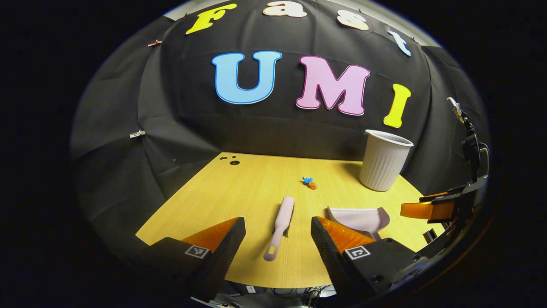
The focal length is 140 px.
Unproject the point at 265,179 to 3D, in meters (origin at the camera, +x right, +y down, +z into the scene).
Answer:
(-0.032, 0.123, 0.577)

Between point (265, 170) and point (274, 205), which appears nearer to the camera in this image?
point (274, 205)

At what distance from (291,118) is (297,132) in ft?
0.30

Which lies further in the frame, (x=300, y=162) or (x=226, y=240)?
(x=300, y=162)

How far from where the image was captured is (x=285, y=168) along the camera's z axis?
0.68 meters

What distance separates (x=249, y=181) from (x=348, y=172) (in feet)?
1.58

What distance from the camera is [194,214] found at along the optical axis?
1.169 ft

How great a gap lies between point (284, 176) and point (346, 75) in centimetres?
62.4

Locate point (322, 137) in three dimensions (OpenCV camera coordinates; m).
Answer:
(0.259, -0.098, 0.709)

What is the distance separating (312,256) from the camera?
0.772ft

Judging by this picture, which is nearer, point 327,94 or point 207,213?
point 207,213

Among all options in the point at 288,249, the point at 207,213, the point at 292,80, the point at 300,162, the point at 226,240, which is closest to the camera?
the point at 226,240

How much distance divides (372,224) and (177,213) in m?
0.61

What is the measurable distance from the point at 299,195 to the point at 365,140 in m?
0.54

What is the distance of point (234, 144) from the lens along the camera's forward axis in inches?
30.80

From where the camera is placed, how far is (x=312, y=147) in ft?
2.45

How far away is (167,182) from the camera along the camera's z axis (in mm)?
661

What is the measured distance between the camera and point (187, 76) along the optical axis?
0.56m

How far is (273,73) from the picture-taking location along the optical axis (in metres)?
0.55

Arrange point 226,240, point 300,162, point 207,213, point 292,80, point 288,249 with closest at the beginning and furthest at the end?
point 226,240 < point 288,249 < point 207,213 < point 292,80 < point 300,162

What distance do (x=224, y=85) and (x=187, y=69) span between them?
277mm

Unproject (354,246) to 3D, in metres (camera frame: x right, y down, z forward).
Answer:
(0.061, 0.079, 0.071)

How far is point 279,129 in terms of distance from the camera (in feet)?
2.33
